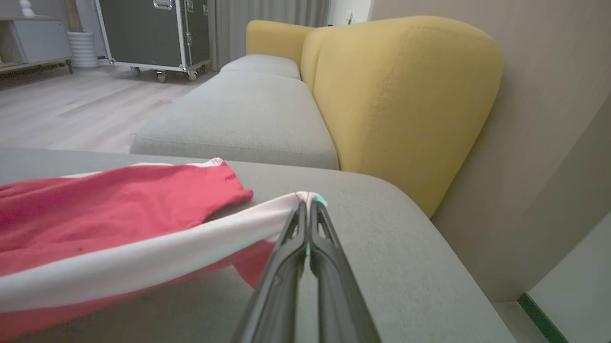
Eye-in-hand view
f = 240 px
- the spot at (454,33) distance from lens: 48.5 cm
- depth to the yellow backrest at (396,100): 53.7 cm
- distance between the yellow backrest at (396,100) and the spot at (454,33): 17.6 cm
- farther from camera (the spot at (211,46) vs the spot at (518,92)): the spot at (211,46)
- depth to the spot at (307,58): 189.0 cm
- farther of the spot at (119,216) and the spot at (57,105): the spot at (57,105)
